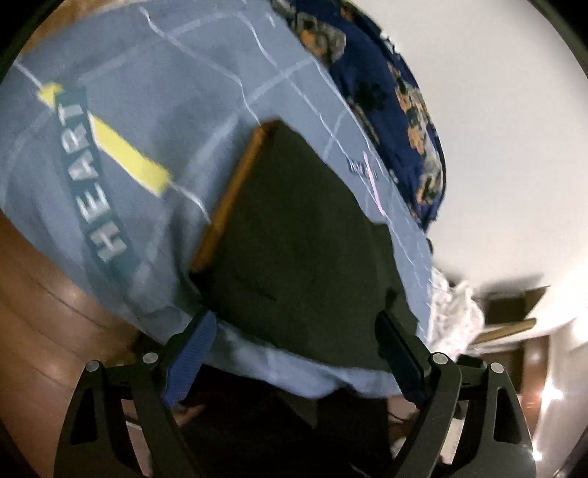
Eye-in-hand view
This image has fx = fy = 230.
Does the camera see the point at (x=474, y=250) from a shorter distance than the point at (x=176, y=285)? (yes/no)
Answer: no
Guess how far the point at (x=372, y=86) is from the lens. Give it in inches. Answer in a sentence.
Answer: The camera is 14.0 inches from the point at (x=372, y=86).
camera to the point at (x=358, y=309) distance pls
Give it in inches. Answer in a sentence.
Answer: It's about 10.4 inches away.
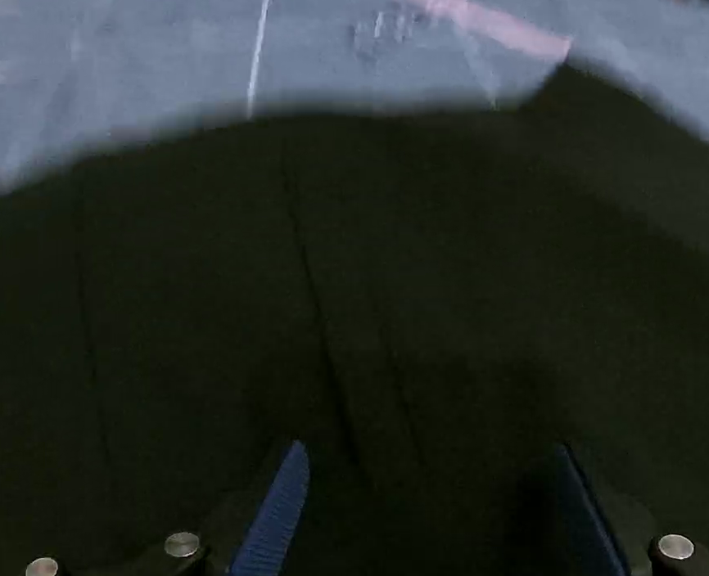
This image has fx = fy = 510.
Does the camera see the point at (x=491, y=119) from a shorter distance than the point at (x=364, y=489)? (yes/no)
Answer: no
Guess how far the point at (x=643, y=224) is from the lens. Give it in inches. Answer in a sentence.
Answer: The camera is 7.0 inches from the point at (x=643, y=224).
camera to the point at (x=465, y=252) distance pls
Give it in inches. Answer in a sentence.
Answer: It's about 6.4 inches away.
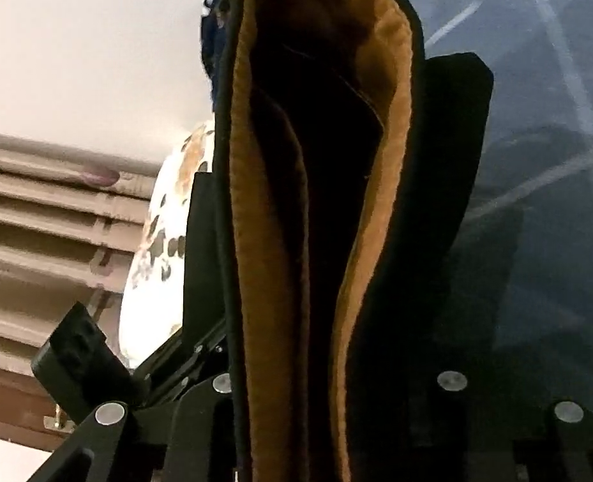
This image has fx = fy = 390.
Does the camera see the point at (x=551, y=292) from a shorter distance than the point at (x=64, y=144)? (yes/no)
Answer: yes
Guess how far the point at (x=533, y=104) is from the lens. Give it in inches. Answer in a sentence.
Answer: The camera is 5.7 inches from the point at (x=533, y=104).
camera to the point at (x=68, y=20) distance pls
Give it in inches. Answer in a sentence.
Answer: It's about 24.1 inches away.
